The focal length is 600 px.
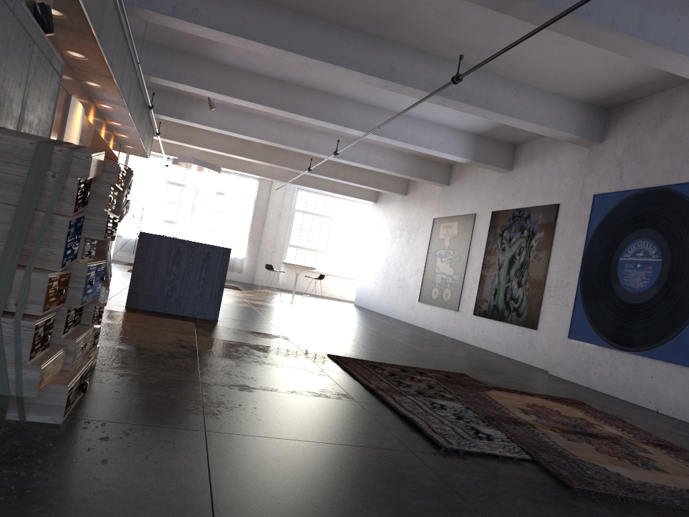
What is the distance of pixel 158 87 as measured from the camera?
12189 millimetres

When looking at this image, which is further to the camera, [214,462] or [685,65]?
[685,65]

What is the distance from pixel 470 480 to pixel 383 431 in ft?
2.53

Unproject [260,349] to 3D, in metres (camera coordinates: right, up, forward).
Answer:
(-1.10, -0.78, 6.00)

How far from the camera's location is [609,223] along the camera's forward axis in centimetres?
819

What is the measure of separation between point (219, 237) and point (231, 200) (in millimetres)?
1387

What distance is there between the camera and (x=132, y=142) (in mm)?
11785

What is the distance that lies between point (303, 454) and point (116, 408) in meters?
1.01

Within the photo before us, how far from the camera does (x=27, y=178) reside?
2.57 metres

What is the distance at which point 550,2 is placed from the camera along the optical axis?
5111 millimetres

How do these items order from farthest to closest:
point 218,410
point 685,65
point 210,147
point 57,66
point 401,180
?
point 401,180, point 210,147, point 685,65, point 57,66, point 218,410

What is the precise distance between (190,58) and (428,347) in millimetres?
6074

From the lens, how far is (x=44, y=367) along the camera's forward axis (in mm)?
2458

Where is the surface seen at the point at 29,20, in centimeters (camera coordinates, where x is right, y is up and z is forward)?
(-216, 159, 378)

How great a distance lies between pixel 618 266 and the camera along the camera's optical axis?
7872mm

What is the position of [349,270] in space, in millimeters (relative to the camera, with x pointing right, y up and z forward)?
(-777, 48, 22768)

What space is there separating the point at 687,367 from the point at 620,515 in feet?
14.4

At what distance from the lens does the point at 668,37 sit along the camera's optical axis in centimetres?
548

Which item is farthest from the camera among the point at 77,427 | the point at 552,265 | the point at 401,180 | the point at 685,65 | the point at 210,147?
the point at 401,180

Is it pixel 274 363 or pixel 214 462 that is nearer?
pixel 214 462

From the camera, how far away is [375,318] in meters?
14.5

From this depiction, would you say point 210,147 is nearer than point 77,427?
No

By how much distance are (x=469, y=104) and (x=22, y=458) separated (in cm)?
709
